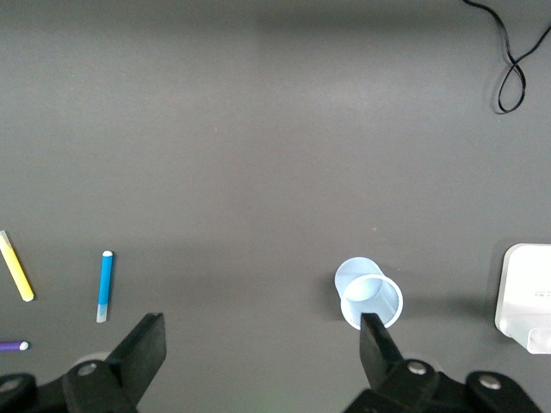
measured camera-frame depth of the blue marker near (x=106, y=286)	585 millimetres
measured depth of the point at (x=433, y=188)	549 millimetres
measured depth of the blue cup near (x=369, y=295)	566 millimetres
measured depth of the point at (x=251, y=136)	539 millimetres
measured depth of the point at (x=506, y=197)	549 millimetres
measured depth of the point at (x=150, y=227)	572 millimetres
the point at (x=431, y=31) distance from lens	504 millimetres
